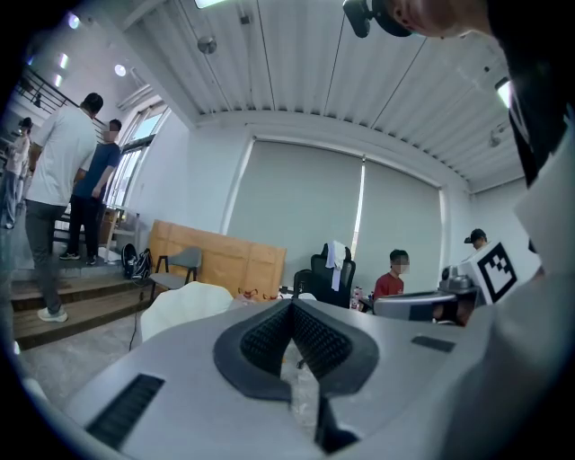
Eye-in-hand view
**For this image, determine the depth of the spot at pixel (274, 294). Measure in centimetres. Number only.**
143.3

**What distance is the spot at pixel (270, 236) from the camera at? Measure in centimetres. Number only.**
176.0

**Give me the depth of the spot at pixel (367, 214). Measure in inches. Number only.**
69.9

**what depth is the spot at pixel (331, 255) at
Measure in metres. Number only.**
1.380

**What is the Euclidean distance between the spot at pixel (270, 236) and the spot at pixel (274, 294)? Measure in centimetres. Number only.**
71.6

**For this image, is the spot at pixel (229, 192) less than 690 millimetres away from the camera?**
nope

